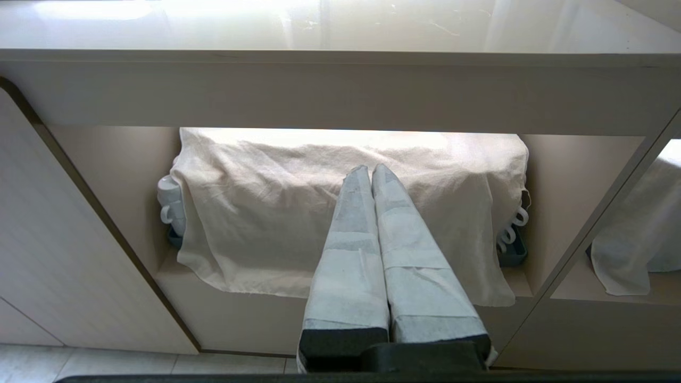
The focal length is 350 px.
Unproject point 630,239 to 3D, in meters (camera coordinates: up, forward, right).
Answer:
(-0.091, 0.697, 0.588)

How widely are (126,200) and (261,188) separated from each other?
0.251m

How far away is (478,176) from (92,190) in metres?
0.678

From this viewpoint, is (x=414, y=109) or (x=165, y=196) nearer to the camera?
(x=414, y=109)

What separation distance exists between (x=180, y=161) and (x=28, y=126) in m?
0.293

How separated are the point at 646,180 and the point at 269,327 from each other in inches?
34.57

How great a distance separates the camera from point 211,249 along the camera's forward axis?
754 millimetres

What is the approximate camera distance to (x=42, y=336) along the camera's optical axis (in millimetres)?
990

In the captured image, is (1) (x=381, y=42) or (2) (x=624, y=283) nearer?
(1) (x=381, y=42)

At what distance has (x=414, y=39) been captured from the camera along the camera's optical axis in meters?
0.395

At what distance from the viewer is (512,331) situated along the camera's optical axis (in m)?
0.809

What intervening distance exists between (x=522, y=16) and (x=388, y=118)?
0.226 metres

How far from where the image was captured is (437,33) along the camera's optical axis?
407 mm

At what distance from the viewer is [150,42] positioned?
15.82 inches

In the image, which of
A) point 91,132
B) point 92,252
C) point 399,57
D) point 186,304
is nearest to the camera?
point 399,57

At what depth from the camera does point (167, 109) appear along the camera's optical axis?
17.60 inches

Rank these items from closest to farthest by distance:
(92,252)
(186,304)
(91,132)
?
(91,132)
(92,252)
(186,304)

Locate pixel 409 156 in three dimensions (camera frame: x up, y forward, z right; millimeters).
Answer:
(79, 716, 141)

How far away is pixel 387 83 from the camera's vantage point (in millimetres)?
399

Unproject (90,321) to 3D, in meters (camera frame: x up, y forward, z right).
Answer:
(-0.327, 0.889, -0.651)

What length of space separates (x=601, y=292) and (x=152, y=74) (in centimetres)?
89.6

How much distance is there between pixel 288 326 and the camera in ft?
2.843
